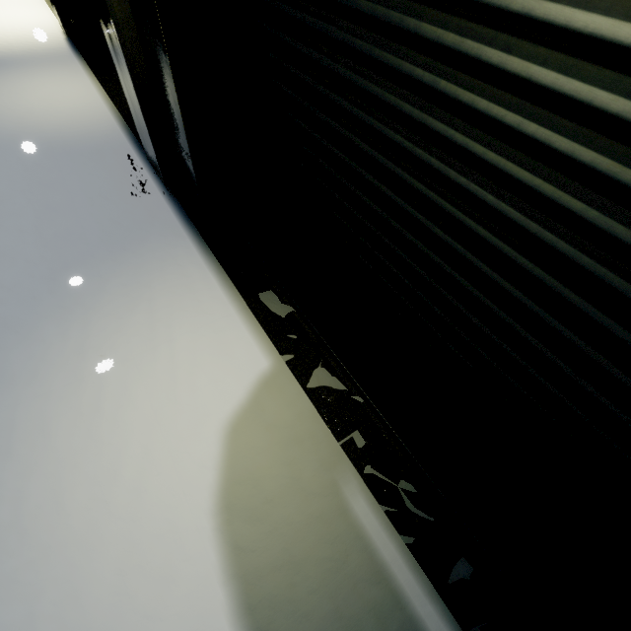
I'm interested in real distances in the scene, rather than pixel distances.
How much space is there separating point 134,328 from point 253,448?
178 centimetres

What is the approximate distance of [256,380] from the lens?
3.07 m

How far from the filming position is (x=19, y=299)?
133 inches

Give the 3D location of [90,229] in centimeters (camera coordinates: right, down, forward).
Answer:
(-295, -113, 412)

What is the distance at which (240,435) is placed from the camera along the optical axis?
274cm

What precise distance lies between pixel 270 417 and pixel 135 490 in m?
1.16

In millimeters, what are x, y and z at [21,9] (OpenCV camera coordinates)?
(-8986, -9347, 9633)

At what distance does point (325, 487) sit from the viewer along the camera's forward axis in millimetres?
2557

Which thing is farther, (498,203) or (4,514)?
(4,514)

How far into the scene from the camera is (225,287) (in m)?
3.73

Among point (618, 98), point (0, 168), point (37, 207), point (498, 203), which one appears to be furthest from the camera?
point (0, 168)

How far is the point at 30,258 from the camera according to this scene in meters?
3.73

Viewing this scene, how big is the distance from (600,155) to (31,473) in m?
3.82

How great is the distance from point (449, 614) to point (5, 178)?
23.7ft

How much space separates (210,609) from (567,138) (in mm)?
3114

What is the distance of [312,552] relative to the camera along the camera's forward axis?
230 centimetres

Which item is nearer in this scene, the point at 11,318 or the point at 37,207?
the point at 11,318

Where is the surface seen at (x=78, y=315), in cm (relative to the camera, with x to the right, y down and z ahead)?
(-251, -1, 333)

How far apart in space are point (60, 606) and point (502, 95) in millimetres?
3631

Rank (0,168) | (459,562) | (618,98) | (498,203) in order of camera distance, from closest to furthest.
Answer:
(618,98)
(498,203)
(459,562)
(0,168)

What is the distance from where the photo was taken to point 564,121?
1.01 meters

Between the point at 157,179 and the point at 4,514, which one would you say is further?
the point at 157,179

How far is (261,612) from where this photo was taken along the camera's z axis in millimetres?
2090
